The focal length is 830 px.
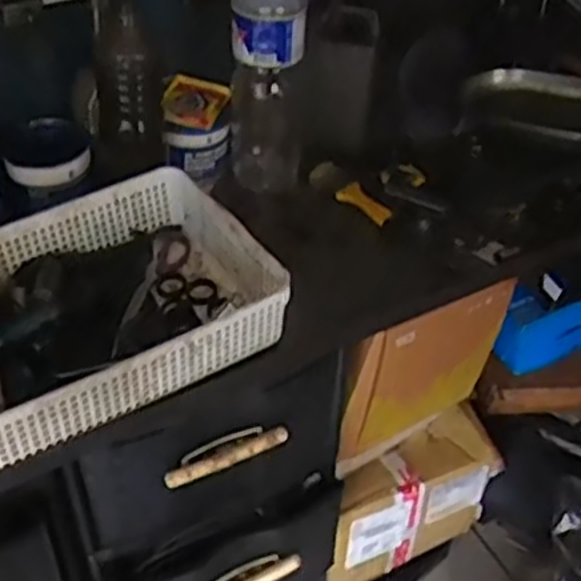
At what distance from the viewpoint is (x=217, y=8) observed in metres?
0.990

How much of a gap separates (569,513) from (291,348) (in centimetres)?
71.8

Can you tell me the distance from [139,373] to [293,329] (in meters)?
0.192

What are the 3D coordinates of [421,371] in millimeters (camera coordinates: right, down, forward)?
(176, 108, 1133)

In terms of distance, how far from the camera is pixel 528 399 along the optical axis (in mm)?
1316

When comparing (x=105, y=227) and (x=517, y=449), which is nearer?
(x=105, y=227)

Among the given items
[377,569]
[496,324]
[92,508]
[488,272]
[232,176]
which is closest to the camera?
[92,508]

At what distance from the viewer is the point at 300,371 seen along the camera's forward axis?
86.3cm

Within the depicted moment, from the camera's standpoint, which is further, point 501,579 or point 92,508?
point 501,579

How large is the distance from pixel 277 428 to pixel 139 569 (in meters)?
0.224

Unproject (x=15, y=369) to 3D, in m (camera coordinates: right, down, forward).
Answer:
(-0.268, 0.077, 0.797)

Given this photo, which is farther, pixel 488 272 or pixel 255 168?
pixel 255 168

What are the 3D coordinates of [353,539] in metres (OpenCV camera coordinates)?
(0.094, 0.374, 1.268)

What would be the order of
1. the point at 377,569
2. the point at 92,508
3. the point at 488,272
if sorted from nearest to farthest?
the point at 92,508, the point at 488,272, the point at 377,569

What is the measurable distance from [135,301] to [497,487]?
79.0cm

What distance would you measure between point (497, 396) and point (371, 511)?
0.277 m

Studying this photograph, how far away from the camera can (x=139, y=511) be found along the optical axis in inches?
36.23

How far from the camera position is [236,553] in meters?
0.990

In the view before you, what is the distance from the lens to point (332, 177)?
1.063 meters

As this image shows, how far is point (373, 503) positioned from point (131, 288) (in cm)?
52.9

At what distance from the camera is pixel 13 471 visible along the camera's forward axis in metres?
0.748

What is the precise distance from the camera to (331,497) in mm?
1033

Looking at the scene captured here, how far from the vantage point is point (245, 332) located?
806 mm
